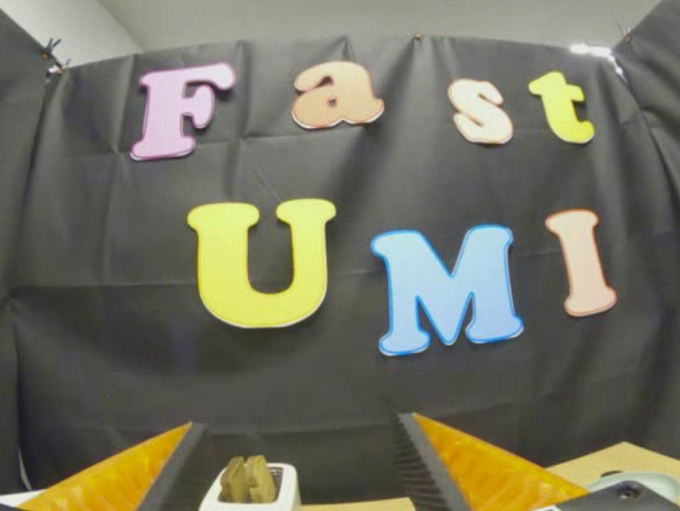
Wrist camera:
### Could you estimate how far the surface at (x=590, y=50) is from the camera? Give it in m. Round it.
1.11 metres

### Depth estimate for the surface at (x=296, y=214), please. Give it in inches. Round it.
38 inches

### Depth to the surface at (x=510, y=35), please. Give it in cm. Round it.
252 centimetres

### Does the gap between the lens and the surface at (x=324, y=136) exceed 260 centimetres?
no

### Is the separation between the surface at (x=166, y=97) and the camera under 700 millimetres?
no

